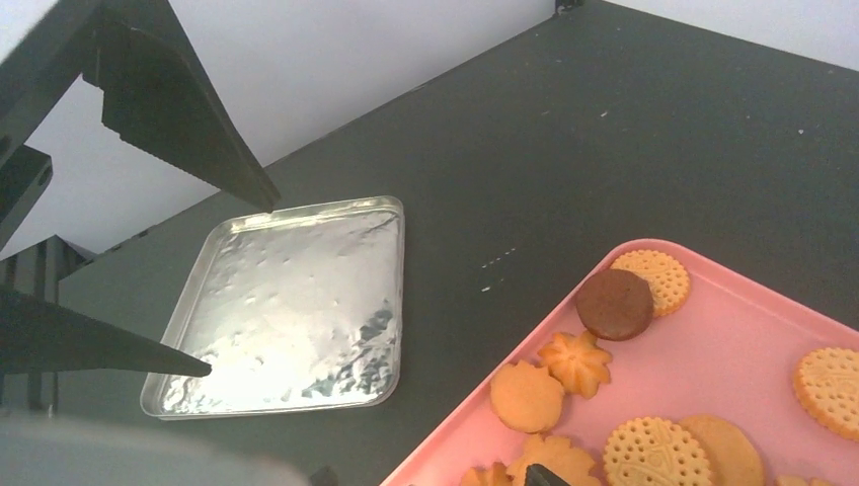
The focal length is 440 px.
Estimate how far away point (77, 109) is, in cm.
41.1
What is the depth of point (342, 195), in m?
0.42
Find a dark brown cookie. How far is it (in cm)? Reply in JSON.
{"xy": [613, 298], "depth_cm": 26.4}
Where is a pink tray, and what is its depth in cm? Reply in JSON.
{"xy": [740, 333], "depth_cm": 25.7}
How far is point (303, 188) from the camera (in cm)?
43.6
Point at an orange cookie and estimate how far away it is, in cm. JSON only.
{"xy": [573, 358], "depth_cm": 25.6}
